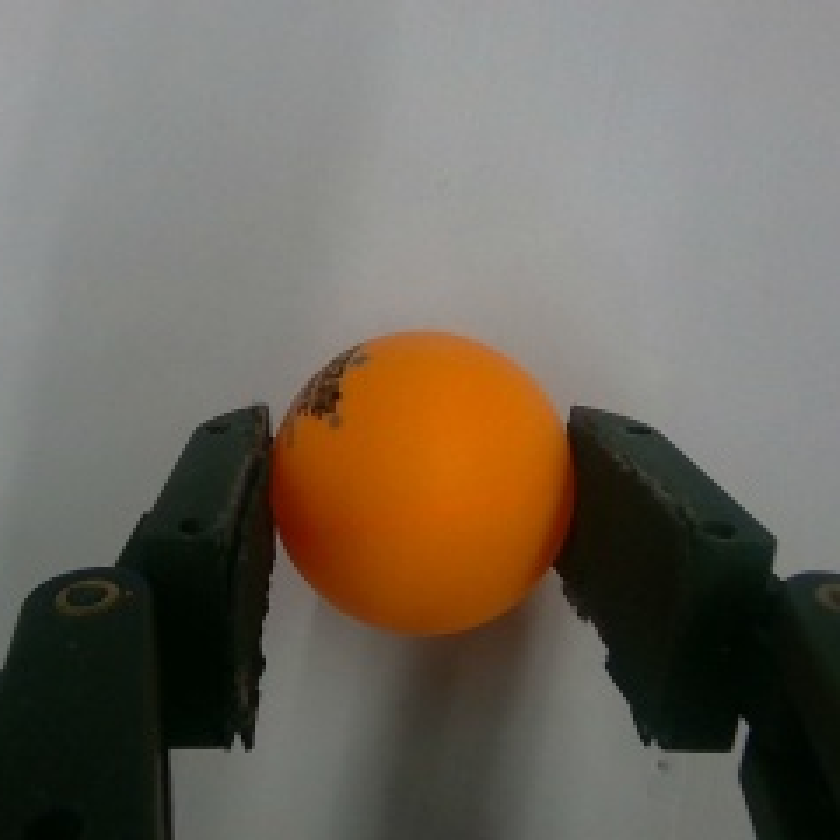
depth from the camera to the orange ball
Around 0.076 m.
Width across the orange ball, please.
I'd put it at 0.034 m.
